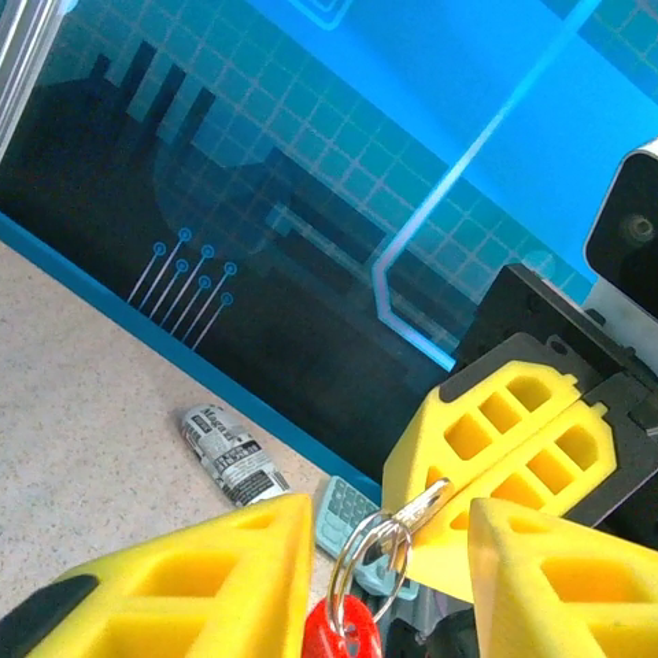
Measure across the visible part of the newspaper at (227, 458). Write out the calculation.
Real span ~ 6.1 cm
Opposite edges: (208, 473), (254, 438)
Apparent span = sqrt((254 - 208)**2 + (473 - 438)**2) = 58 px
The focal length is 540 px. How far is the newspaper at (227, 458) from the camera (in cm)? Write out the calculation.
Distance from the camera = focal length * real span / apparent span = 540 * 6.1 / 58 = 56.8 cm
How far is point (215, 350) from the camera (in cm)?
75.2
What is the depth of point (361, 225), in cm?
66.7
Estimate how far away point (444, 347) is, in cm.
70.9
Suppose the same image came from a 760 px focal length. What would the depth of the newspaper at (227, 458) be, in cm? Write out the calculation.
Distance from the camera = focal length * real span / apparent span = 760 * 6.1 / 58 = 79.9 cm
